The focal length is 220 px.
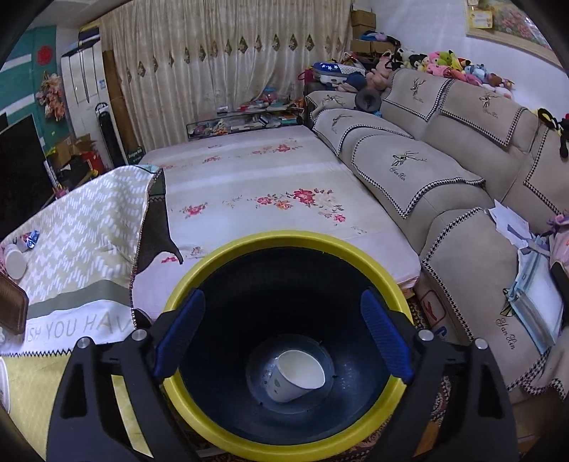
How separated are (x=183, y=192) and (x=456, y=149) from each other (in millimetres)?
1708

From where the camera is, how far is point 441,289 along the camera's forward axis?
0.610 m

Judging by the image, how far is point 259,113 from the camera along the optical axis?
2113 millimetres

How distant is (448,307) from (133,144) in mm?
3151

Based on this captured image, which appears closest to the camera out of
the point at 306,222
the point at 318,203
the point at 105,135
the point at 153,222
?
the point at 153,222

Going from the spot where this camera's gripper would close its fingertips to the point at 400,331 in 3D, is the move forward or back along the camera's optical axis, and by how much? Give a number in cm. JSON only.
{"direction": "back", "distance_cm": 5.6}

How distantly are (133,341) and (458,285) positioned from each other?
0.777 m

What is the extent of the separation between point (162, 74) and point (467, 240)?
117.33 inches

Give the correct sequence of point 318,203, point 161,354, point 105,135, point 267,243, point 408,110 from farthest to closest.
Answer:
point 105,135, point 408,110, point 318,203, point 267,243, point 161,354

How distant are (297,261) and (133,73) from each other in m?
2.922

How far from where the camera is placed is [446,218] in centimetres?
61.5

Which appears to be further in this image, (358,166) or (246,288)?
(358,166)

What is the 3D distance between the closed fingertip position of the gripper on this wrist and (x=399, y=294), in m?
0.126

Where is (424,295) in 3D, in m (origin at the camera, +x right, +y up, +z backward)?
(0.593, -0.264, -0.747)

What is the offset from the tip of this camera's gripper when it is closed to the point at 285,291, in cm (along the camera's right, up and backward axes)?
(0.3, -4.1, -15.0)

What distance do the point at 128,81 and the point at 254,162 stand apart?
209.2 cm

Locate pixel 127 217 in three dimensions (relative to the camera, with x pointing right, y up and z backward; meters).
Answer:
(-0.216, 0.021, -0.249)

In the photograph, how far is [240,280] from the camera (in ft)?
0.835

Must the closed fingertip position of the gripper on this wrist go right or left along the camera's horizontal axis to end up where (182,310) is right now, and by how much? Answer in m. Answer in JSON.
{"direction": "left", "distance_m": 0.048}

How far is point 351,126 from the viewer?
126.2 cm

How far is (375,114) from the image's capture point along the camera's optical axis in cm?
160.5

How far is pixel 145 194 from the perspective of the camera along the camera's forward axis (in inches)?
12.44

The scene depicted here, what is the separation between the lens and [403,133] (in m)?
1.266

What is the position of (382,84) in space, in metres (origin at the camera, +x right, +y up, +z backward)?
(0.937, 1.385, -1.545)

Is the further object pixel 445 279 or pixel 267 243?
pixel 445 279

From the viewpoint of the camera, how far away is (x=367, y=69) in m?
1.714

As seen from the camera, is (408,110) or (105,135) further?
(105,135)
